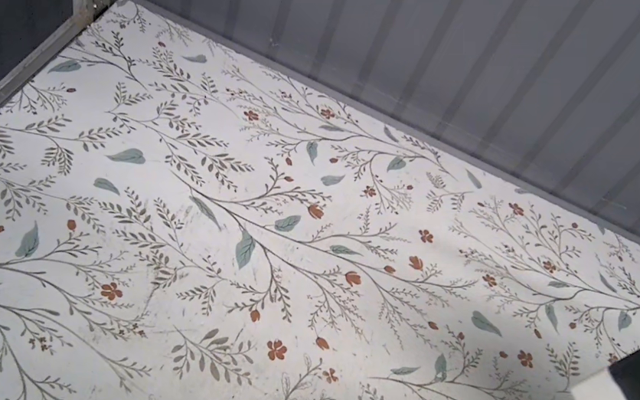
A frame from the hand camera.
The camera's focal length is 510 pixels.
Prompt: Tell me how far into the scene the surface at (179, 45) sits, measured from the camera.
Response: About 58.7 cm

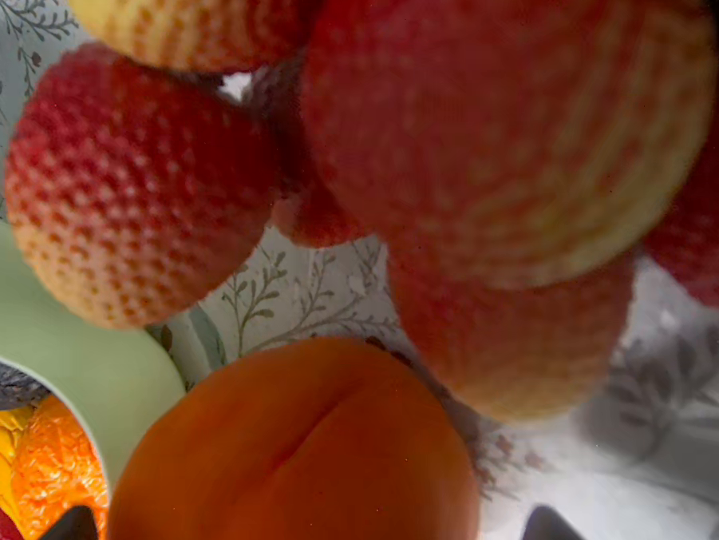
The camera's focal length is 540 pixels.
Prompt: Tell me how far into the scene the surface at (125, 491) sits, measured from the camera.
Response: About 9.4 cm

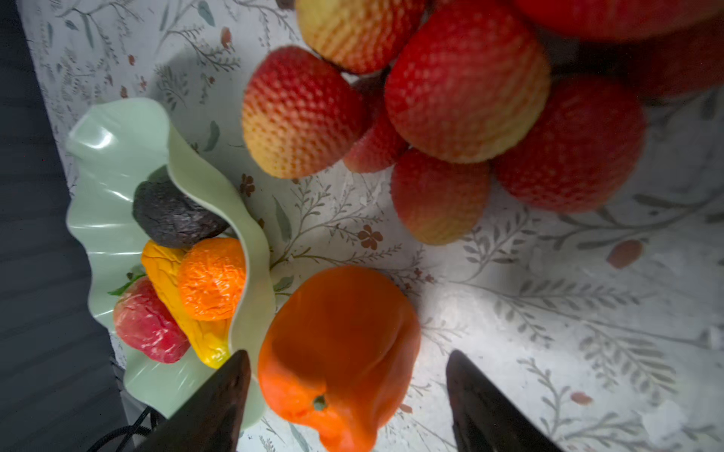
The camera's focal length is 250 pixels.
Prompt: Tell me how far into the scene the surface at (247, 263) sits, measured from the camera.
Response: About 10.9 cm

